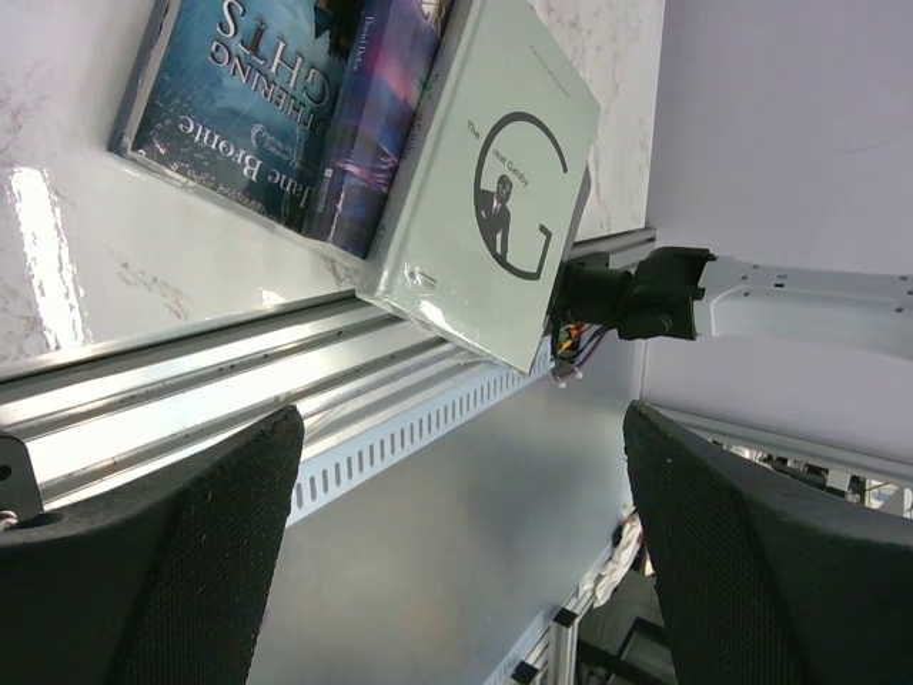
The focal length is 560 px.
**Check whether the teal book seen at (477, 220) sits less than 80 millimeters away from the jaw tips.**
no

**Straight-line distance, gripper fingertips to the dark blue book seen at (397, 36)?**
221 millimeters

